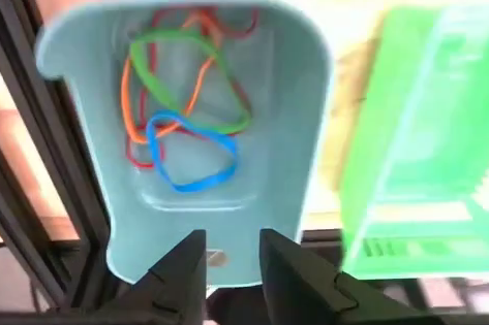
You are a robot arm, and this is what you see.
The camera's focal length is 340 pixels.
### If the green basket at (436, 189) stays put, which way does the small teal plastic bin at (278, 60) go to reach it, right or left?
right

### The green basket at (436, 189) is the goal: which vertical direction on screen gets the small teal plastic bin at (278, 60) there?
down

### Is a 1.4 inches forward movement of the gripper going to overshoot the small teal plastic bin at (278, 60) with the fingertips?
no

